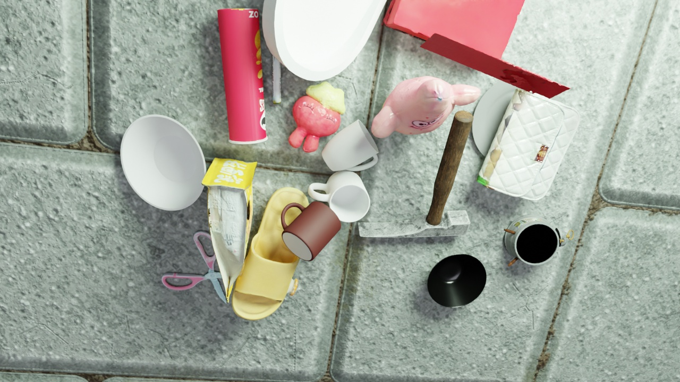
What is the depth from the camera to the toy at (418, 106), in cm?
80.0
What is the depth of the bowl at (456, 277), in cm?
101.9
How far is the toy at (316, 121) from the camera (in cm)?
88.6
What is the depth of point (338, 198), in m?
0.878
